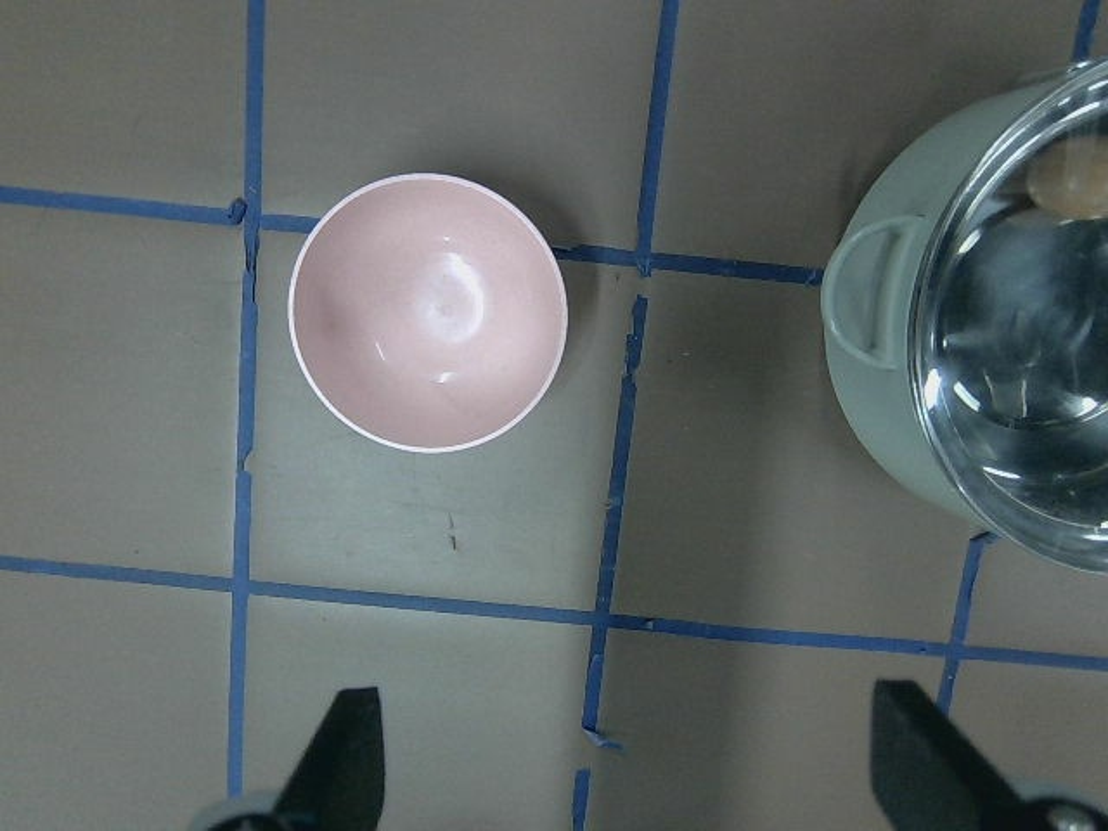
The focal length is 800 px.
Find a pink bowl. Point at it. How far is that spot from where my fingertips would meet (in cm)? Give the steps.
Where the fingertips would meet: at (620, 705), depth ≈ 16.0 cm
Pink bowl: at (428, 315), depth ≈ 48.9 cm
Ahead = object depth − fingertip depth = 48.9 − 16.0 = 32.9 cm
Right of the fingertips ≈ -9.3 cm
Down from the fingertips ≈ -11.8 cm
Distance = √(ahead² + right² + down²) = √(32.9² + (-9.3)² + (-11.8)²) = 36.2 cm
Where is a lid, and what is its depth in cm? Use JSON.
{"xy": [1010, 303], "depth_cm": 45.0}
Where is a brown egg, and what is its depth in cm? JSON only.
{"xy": [1067, 173], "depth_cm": 41.4}
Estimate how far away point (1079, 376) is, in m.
0.452
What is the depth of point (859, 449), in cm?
51.2
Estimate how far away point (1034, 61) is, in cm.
46.8
